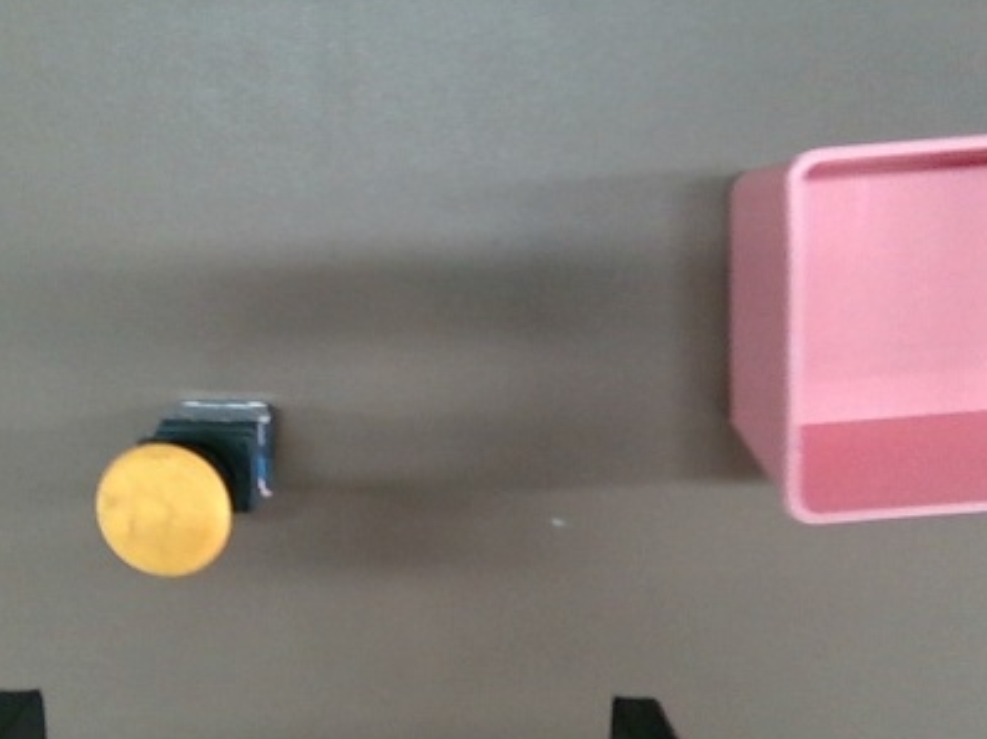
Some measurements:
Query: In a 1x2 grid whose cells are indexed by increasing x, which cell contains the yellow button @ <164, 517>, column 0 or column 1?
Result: column 0
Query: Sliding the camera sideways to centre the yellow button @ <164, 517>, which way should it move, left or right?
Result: left
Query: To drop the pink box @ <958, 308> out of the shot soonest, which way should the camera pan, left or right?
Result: left
